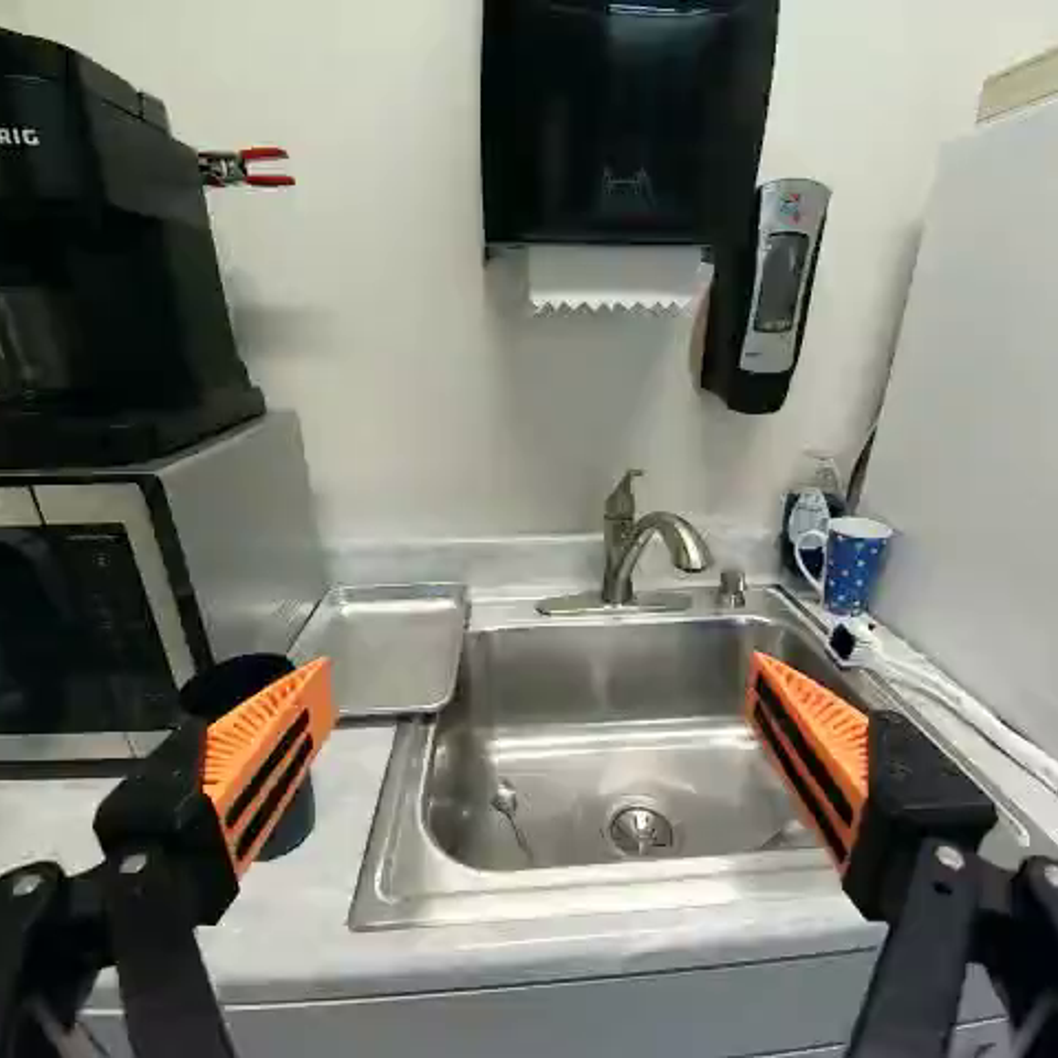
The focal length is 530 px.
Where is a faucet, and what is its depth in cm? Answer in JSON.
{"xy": [627, 538], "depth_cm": 78.2}
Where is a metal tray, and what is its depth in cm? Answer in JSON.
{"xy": [391, 638], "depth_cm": 79.2}
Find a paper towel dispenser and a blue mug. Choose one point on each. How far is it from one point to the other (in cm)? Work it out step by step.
Paper towel dispenser: pixel (620, 109), depth ~ 51.3 cm
Blue mug: pixel (856, 541), depth ~ 78.7 cm
Difference in the image plane ~ 58.0 cm
Depth difference = 78.7 - 51.3 = 27.4 cm
Distance = sqrt(difference in the image plane**2 + depth difference**2) = sqrt(58.0**2 + 27.4**2) = 64.1 cm
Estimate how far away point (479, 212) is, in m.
0.73
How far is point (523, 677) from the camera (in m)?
0.85
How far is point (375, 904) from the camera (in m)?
0.43
